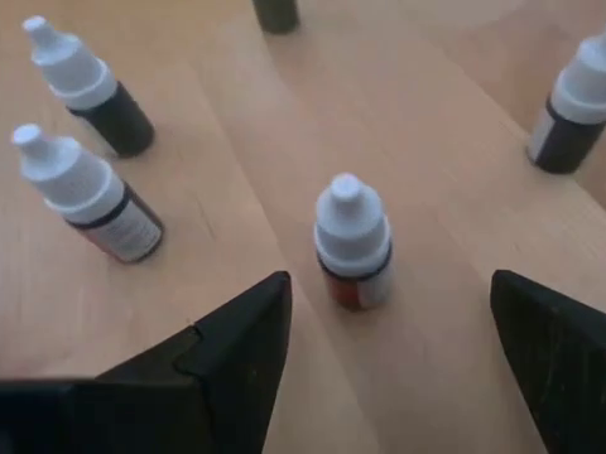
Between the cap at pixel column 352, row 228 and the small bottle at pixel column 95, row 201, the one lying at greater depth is the small bottle.
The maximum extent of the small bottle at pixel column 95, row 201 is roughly 47 mm.
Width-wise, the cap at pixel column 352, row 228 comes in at 15 mm.
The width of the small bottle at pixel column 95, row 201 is 17 mm.
